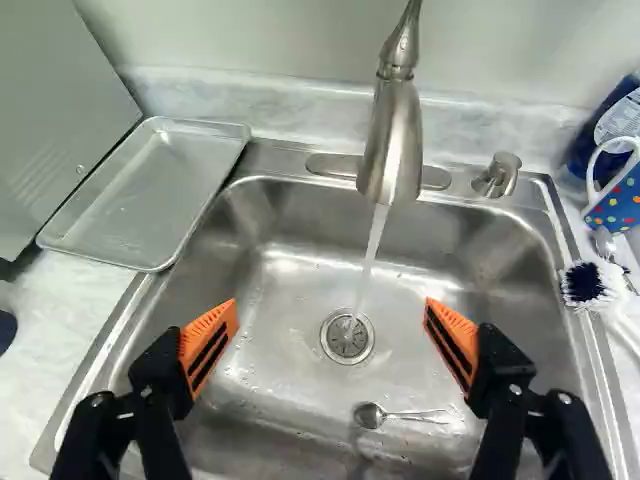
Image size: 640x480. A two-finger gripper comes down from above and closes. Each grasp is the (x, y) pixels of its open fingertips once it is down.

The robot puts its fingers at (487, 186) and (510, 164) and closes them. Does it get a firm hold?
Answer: Yes

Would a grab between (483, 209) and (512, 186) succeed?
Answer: No

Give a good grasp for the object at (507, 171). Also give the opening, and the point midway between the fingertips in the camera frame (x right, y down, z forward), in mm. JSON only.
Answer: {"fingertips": [[473, 164], [527, 187]], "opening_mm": 89, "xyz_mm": [281, -122, 388]}

